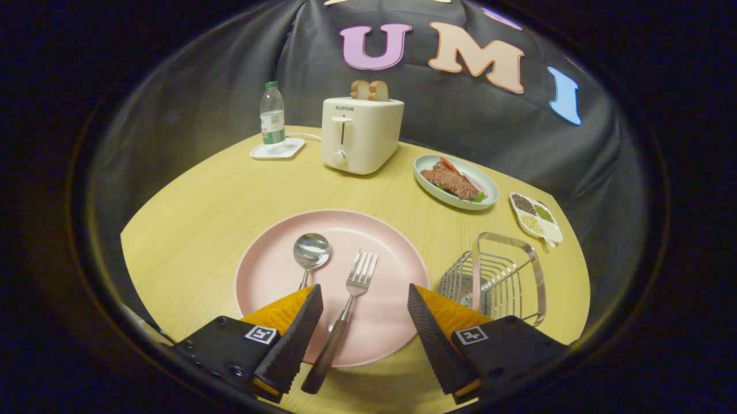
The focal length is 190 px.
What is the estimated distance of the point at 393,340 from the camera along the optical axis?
0.140 metres

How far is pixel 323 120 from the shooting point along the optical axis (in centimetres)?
32.0

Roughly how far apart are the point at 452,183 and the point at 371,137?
17.7 cm

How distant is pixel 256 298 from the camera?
6.14 inches

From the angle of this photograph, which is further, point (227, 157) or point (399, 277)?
point (227, 157)

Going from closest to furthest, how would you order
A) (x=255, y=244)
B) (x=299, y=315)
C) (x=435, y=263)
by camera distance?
(x=299, y=315), (x=255, y=244), (x=435, y=263)

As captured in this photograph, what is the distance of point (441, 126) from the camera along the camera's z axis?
0.539m

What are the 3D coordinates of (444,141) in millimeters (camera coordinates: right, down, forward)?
(250, -291, 573)

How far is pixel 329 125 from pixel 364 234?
0.249 meters

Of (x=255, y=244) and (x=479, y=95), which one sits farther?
(x=479, y=95)

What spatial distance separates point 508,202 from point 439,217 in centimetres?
22.5

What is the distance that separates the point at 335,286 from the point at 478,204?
27.9 cm

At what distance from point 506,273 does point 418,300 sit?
198 mm

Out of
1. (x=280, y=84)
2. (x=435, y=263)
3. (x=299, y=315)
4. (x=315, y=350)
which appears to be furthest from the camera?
(x=280, y=84)

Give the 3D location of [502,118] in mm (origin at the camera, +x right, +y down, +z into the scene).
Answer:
(418, -353, 416)

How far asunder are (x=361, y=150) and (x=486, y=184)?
30.1cm

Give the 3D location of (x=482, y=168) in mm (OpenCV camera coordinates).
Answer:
(341, -164, 496)

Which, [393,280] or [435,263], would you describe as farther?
[435,263]

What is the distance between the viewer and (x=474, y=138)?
518 mm

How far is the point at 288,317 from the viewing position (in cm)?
8.8

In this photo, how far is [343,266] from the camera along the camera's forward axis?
21.5cm

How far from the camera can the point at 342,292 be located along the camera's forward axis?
18.9 cm

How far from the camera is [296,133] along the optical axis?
55.3 centimetres
